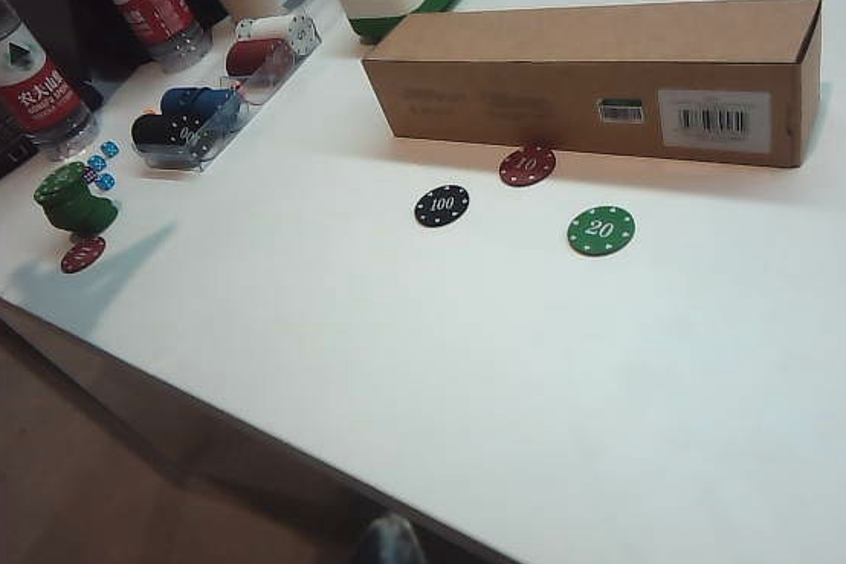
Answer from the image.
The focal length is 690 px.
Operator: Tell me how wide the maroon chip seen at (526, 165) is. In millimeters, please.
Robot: 41
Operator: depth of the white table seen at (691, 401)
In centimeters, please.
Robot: 31.1
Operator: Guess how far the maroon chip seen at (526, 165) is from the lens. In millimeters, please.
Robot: 462
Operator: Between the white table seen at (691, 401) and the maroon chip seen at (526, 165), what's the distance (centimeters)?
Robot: 20.5
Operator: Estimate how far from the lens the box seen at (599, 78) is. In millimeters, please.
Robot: 409
